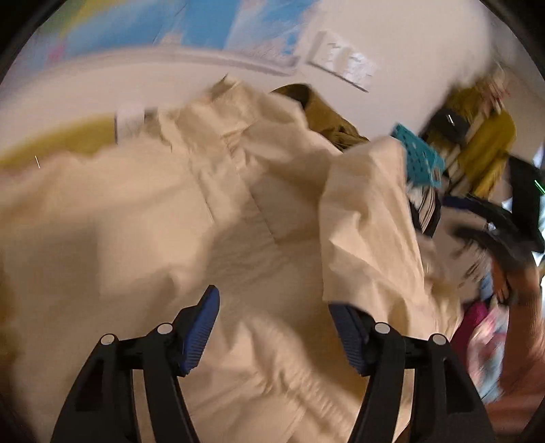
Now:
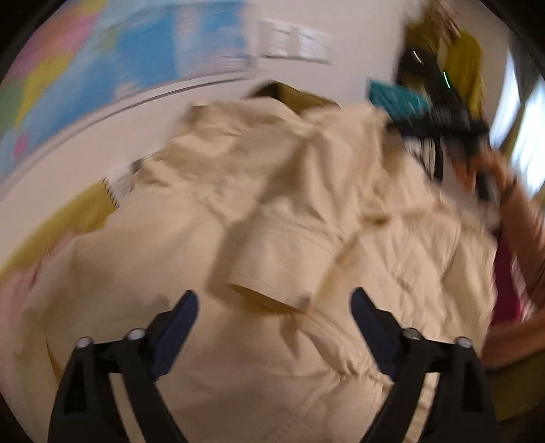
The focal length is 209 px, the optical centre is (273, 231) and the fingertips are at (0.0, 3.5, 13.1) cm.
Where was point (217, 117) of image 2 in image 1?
[239, 98]
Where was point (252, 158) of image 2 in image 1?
[256, 149]
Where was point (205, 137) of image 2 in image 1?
[220, 113]
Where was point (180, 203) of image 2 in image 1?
[174, 164]
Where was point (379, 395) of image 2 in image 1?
[298, 420]
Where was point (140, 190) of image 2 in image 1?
[143, 138]
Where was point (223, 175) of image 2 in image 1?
[223, 154]
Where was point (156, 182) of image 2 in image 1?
[160, 137]
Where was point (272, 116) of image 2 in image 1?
[290, 117]
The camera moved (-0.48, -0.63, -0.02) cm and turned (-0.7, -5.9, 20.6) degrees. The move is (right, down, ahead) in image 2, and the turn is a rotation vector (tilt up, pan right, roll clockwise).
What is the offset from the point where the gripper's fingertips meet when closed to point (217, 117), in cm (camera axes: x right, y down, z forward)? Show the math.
Match in image 1: (239, 98)
Lens distortion: too large to triangulate
Estimated depth ≈ 24.5 cm
Right of the camera ≈ -7.6 cm
Down from the camera ≈ -15.4 cm
From the fingertips = (right, down, depth) − fingertips = (-7.6, -15.4, 24.5) − (0.0, 3.5, 13.1) = (-7.6, -18.9, 11.4) cm
Between the fingers? no
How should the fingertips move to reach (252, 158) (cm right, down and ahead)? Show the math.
Match in image 1: (256, 149)
Lens distortion: small
Without the rotation = (256, 149) rotated by (0.7, 5.9, -20.6) degrees = (249, 154)
Disparity in y = 154 − 158 = -4 px, too small to triangulate
Estimated depth ≈ 25.2 cm
Right of the camera ≈ -2.6 cm
Down from the camera ≈ -9.2 cm
From the fingertips = (right, down, depth) − fingertips = (-2.6, -9.2, 25.2) − (0.0, 3.5, 13.1) = (-2.6, -12.7, 12.1) cm
Between the fingers? no
